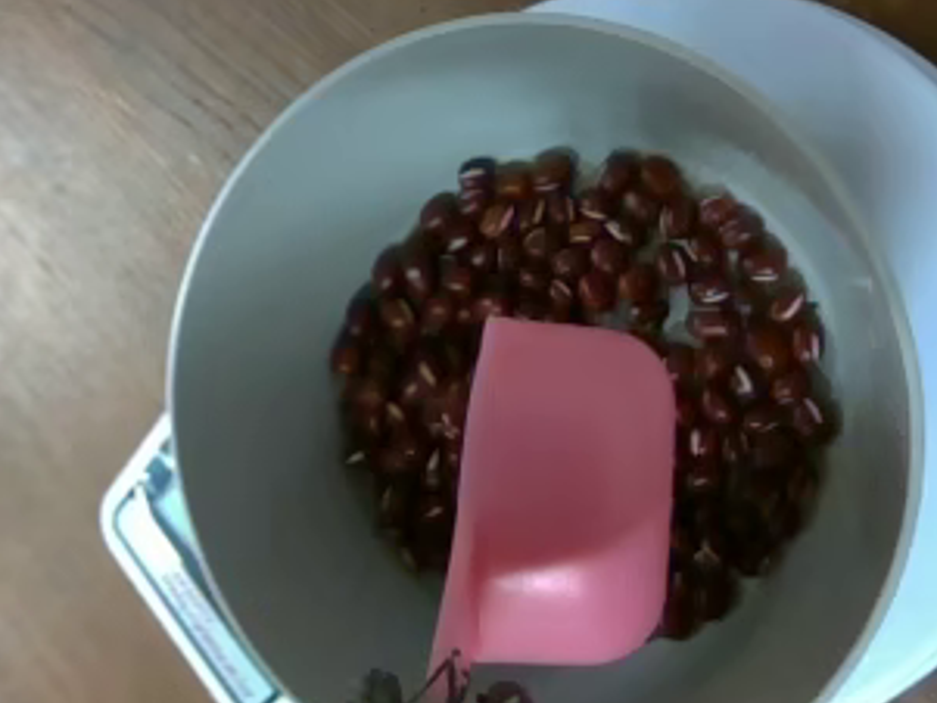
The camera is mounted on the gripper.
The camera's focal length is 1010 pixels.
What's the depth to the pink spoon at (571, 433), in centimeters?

Maybe 11 cm.

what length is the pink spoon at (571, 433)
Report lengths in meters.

I'd guess 0.04 m.

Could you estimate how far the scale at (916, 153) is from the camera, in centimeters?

I'd say 16 cm.

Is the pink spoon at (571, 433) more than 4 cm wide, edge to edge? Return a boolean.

false

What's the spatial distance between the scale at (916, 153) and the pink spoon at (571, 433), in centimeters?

9 cm or so.

